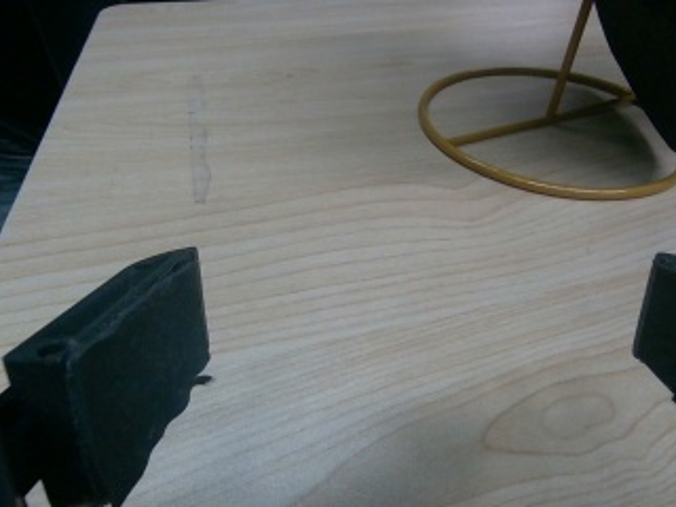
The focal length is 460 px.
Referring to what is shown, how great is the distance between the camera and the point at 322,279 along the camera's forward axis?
17.9 cm

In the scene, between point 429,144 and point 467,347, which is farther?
point 429,144

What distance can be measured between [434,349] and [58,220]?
0.171 meters

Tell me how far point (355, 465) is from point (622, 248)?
0.145 m

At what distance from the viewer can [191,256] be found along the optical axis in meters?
0.090

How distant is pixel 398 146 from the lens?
25.2 cm

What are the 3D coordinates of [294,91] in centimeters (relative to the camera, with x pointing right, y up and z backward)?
(-2.8, 10.7, -30.8)

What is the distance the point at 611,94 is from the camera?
0.299 meters

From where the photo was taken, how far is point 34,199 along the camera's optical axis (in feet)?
0.734

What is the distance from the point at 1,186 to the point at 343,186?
4.438 feet

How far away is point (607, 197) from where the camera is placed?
0.211 m

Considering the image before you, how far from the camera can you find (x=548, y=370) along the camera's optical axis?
0.145 meters

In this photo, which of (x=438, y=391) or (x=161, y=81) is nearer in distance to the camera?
(x=438, y=391)

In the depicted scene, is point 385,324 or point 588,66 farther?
point 588,66

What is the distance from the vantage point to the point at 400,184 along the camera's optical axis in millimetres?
226

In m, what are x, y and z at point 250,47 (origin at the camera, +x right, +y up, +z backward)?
(-0.069, 0.164, -0.372)

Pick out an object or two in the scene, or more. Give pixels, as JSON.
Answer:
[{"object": "gold wire stand", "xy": [552, 136]}]

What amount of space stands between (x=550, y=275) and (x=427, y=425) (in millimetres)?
84
